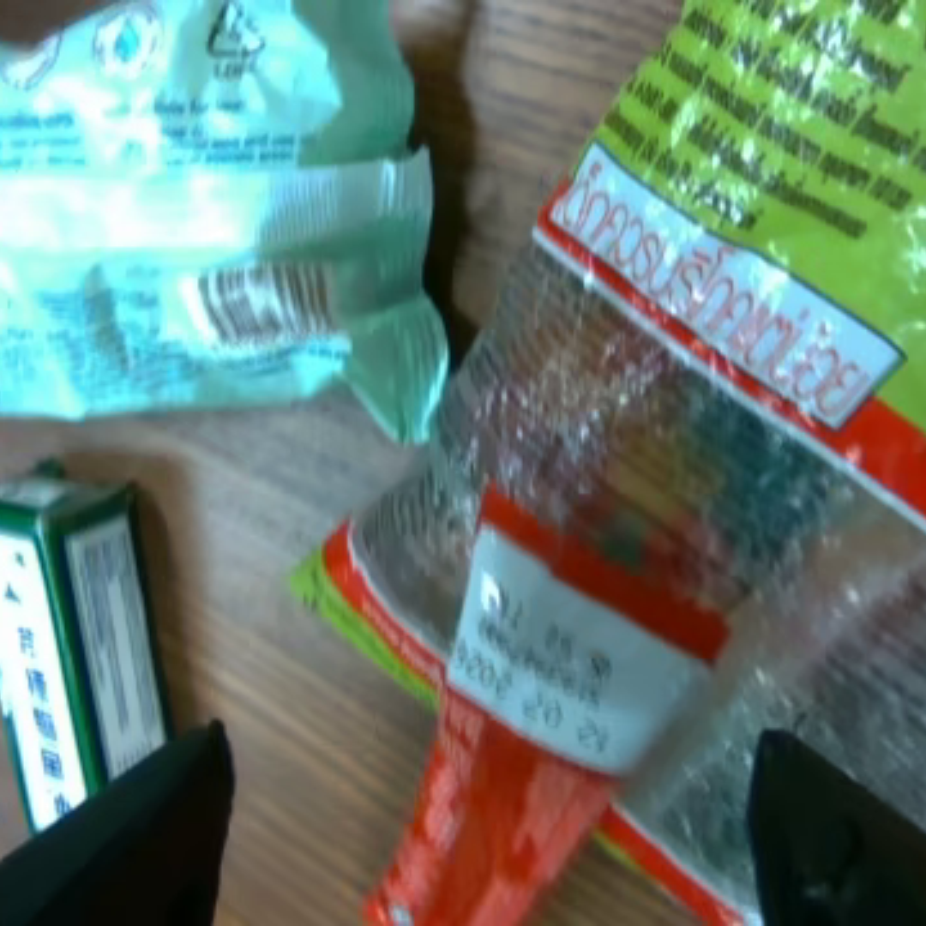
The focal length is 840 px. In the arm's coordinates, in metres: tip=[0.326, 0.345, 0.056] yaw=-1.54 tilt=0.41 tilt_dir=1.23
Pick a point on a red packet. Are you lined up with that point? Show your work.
Red packet: pixel (585, 652)
Going straight down, the gripper lands at: (554, 666)
Offset right in the image: about 0.004 m
Offset up in the image: about 0.003 m
Image right, in the arm's axes = (cos(yaw), sin(yaw)) = (cos(-1.54), sin(-1.54)) = (0.031, -1.000)
Image up, in the arm's axes = (-sin(yaw), cos(yaw)) = (1.000, 0.031)
Move = offset right * image right + offset up * image up = 0.004 * (0.031, -1.000) + 0.003 * (1.000, 0.031) = (0.003, -0.004) m
Goal = tip + move = (0.326, 0.345) + (0.003, -0.004) = (0.329, 0.341) m
Distance to move = sqrt(0.003^2 + (-0.004)^2) = 0.005 m
Lined up (within 0.02 m)? 0.005 < 0.02, so yes
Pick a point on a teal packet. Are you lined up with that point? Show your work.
Teal packet: pixel (155, 191)
Going straight down, the gripper lands at: (554, 666)
Offset right in the image: about -0.069 m
Offset up in the image: about 0.064 m
Image right, in the arm's axes = (cos(yaw), sin(yaw)) = (cos(-1.54), sin(-1.54)) = (0.031, -1.000)
Image up, in the arm's axes = (-sin(yaw), cos(yaw)) = (1.000, 0.031)
Move = offset right * image right + offset up * image up = -0.069 * (0.031, -1.000) + 0.064 * (1.000, 0.031) = (0.062, 0.071) m
Goal = tip + move = (0.326, 0.345) + (0.062, 0.071) = (0.388, 0.416) m
Distance to move = sqrt(0.062^2 + 0.071^2) = 0.094 m
Lined up (within 0.02 m)? 0.094 >= 0.02, so no
